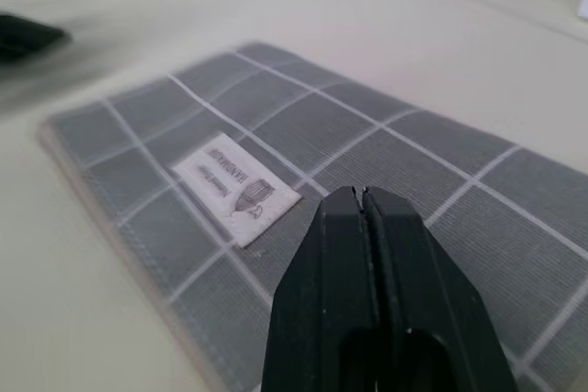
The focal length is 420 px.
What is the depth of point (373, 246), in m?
0.07
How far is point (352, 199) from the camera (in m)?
0.10
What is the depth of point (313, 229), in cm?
7.9
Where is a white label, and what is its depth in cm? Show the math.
Position in the image: (241, 192)
Edges: (208, 208), (260, 162)
Size in pixels = √((260 - 208)² + (208 - 162)²) = 69 px
Physical size ≈ 2.4 cm
Depth = focal length · physical size / size in pixels = 420 · 2.4 / 69 = 14.6 cm
